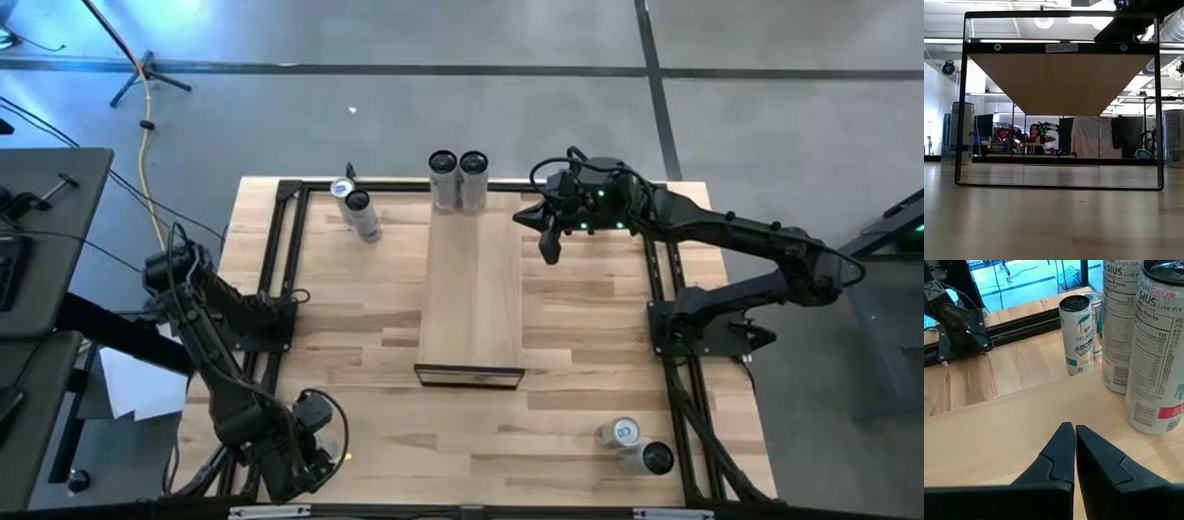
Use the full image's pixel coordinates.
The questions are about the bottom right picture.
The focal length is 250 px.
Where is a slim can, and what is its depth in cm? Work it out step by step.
Position in the image: (1078, 332)
Edges: (1062, 336), (1092, 332)
Size in pixels = sqrt((1092 - 1062)^2 + (336 - 332)^2) = 30 px
True size: about 5.5 cm
Depth = focal length * true size / size in pixels = 250 * 5.5 / 30 = 45.8 cm
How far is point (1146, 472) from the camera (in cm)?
6.4
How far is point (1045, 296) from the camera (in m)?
2.537
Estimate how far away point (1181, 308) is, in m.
0.146
